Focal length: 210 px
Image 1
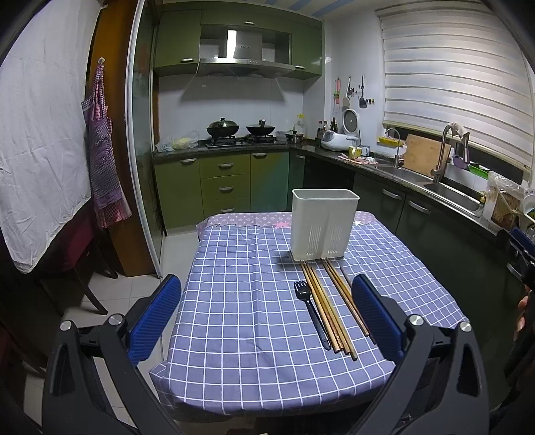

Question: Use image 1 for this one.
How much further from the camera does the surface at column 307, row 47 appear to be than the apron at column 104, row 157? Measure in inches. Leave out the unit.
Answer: 31

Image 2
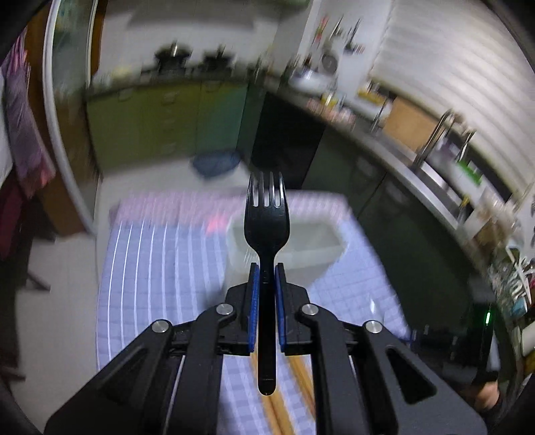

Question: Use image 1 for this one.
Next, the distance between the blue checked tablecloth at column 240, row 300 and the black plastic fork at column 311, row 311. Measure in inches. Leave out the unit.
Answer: 5

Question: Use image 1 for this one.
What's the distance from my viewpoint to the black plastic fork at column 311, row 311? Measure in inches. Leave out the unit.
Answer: 14

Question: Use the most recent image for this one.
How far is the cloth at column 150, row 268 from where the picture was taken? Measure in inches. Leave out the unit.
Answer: 13

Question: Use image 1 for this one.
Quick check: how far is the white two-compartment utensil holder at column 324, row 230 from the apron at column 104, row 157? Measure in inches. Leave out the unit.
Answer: 47

